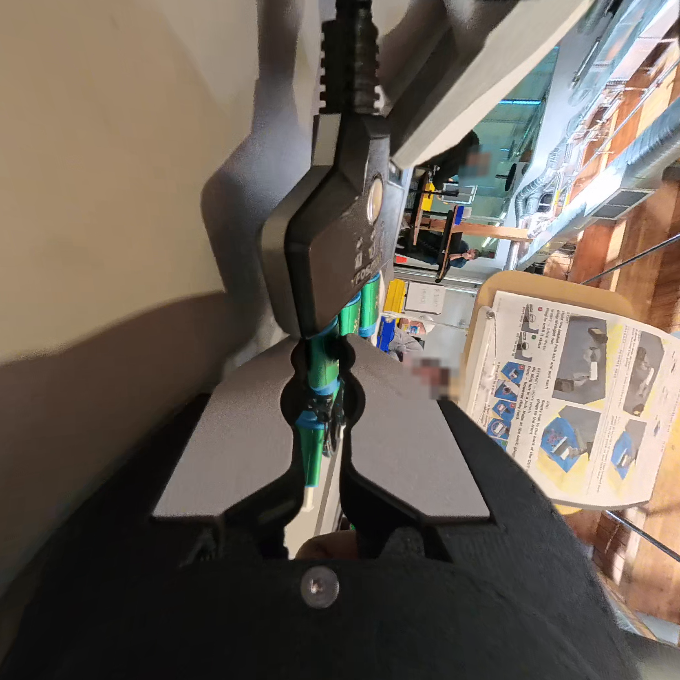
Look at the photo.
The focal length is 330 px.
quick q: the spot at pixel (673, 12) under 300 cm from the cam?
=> No
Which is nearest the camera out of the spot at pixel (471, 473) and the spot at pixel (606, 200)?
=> The spot at pixel (471, 473)
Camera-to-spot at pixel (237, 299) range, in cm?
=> Approximately 11.6 cm
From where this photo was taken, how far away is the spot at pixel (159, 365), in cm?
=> Approximately 8.5 cm
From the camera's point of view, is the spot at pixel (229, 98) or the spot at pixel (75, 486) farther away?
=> The spot at pixel (229, 98)
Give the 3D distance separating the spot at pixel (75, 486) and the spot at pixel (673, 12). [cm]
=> Approximately 682.3 cm
